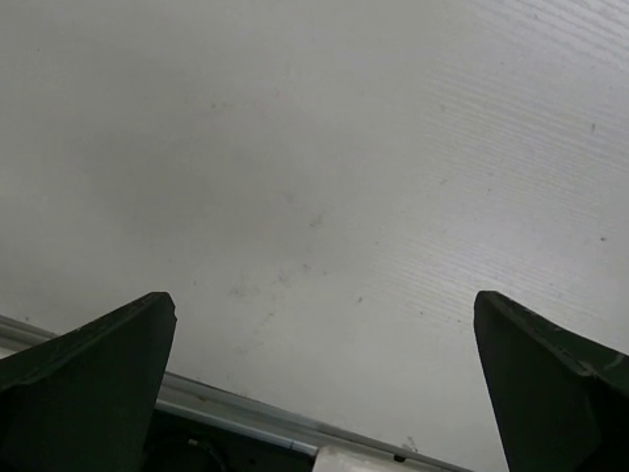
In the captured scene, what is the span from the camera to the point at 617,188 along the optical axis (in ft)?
1.01

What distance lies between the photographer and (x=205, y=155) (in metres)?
0.33

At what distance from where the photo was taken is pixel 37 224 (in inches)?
14.49

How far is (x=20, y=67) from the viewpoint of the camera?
32.6 centimetres

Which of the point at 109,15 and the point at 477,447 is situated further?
the point at 477,447

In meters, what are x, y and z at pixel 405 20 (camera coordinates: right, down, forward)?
(0.051, -0.121, 0.288)

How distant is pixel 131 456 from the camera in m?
0.12

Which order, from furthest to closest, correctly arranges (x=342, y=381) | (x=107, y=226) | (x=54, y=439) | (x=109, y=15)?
1. (x=342, y=381)
2. (x=107, y=226)
3. (x=109, y=15)
4. (x=54, y=439)

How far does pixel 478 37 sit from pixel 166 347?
241mm

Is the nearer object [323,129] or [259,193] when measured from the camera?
[323,129]

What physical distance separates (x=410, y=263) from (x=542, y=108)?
126 mm

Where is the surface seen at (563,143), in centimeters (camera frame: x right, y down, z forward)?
(15.0, -5.5, 30.1)

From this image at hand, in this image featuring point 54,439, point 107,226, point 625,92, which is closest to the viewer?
point 54,439

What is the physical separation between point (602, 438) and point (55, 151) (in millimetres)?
355

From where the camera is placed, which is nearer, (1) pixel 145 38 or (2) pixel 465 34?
(2) pixel 465 34

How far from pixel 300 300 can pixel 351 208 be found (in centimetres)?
7.9

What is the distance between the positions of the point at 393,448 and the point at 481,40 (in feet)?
1.01

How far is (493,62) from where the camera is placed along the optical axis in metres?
0.29

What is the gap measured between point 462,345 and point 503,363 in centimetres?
25.3

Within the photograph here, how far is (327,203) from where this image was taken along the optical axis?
0.34 meters

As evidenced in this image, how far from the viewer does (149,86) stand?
1.052ft

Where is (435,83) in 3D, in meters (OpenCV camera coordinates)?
(0.071, -0.089, 0.298)

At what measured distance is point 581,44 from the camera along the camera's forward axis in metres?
0.28
